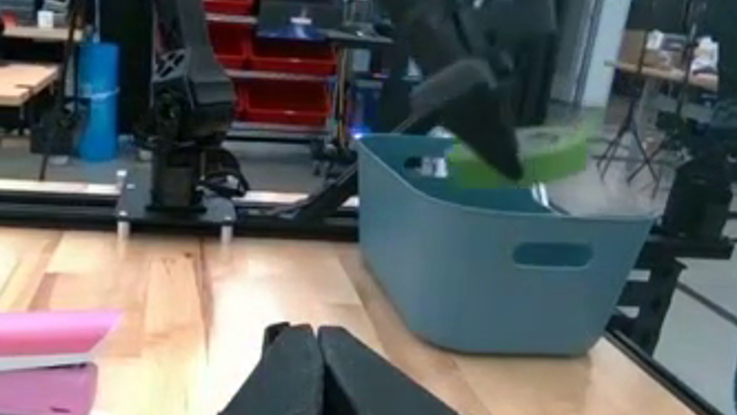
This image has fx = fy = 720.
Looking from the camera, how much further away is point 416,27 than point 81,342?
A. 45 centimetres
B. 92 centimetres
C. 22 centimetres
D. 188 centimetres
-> C
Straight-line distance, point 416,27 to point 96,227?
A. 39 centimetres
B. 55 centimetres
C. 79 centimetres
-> A
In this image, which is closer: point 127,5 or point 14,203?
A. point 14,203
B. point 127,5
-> A
